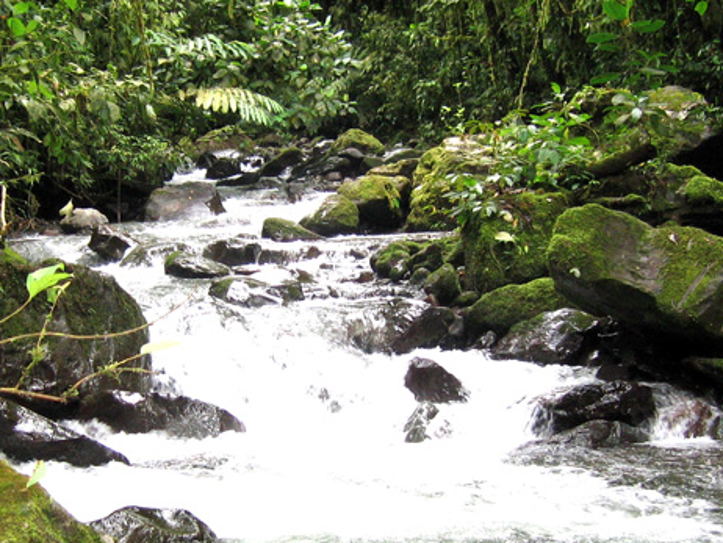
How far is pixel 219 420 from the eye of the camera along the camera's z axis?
24.8ft

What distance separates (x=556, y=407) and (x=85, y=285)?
3.69m

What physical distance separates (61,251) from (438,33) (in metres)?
6.93

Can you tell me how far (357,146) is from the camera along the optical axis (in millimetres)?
17847

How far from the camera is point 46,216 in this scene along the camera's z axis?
1411 cm

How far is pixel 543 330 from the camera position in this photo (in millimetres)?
8673

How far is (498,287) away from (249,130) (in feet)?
37.6

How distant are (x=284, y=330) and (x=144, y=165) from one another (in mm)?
6206

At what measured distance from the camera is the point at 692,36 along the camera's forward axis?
1200cm

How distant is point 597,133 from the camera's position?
8.77 m

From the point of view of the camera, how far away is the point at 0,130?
299 inches

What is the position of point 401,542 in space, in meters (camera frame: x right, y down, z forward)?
(0.21, 1.41, 5.33)

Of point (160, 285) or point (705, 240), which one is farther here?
point (160, 285)

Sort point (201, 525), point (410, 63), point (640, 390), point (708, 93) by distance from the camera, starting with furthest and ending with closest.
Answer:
point (410, 63) → point (708, 93) → point (640, 390) → point (201, 525)

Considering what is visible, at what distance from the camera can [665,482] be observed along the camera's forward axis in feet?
20.4

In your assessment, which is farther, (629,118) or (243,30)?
(243,30)

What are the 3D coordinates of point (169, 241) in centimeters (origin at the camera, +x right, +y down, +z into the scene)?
(-235, -36, 1246)

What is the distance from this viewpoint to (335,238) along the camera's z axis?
12.8m

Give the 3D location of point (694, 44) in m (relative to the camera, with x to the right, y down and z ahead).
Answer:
(3.79, -2.59, 11.97)

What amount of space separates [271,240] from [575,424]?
6.19 metres

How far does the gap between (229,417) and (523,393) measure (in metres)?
2.26

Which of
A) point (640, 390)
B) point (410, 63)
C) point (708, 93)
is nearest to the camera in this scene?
point (640, 390)

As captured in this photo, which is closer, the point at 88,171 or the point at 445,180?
the point at 445,180
